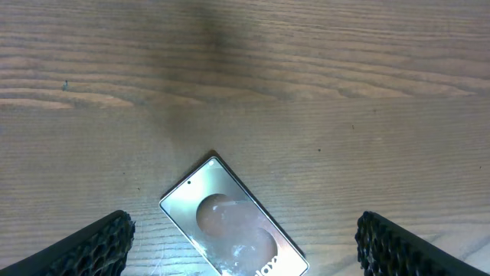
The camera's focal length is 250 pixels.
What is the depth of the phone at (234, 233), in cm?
26.0
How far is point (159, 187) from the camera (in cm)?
26.0
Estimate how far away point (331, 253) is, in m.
0.285
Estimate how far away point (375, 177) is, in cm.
30.4
